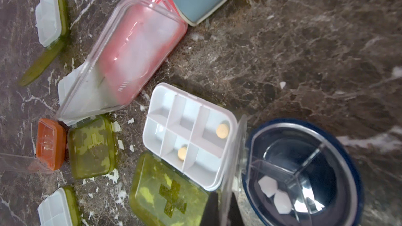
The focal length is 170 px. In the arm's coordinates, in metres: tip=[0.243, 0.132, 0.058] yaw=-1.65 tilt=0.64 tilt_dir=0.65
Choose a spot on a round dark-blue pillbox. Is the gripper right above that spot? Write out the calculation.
Round dark-blue pillbox: at (303, 204)
Where the gripper would land: (244, 174)
Gap right in the image ≈ 0.040 m
Gap up in the image ≈ -0.011 m
Image right, in the arm's axes = (cos(yaw), sin(yaw)) = (cos(-1.65), sin(-1.65)) = (-0.079, -0.997)
Image up, in the arm's axes = (-sin(yaw), cos(yaw)) = (0.997, -0.079)
Move = gap right × image right + gap up × image up = 0.040 × (-0.079, -0.997) + (-0.011) × (0.997, -0.079) = (-0.014, -0.039) m
Target = tip + move = (0.243, 0.132) + (-0.014, -0.039) = (0.229, 0.093) m
Distance to move = √((-0.014)² + (-0.039)²) = 0.041 m
Lined up (within 0.02 m)? 0.041 ≥ 0.02, so no
